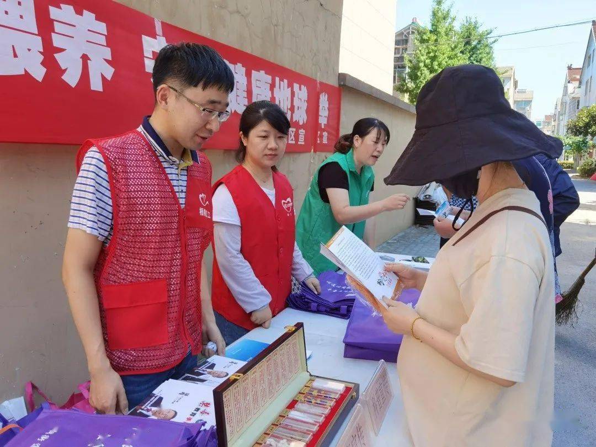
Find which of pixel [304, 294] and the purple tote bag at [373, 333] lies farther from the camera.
Pixel [304, 294].
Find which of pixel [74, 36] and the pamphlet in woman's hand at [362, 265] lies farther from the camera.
Pixel [74, 36].
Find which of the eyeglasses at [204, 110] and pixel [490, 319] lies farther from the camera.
The eyeglasses at [204, 110].
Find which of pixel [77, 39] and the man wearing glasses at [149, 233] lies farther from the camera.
Pixel [77, 39].
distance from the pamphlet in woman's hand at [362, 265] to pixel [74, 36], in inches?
46.6 inches.
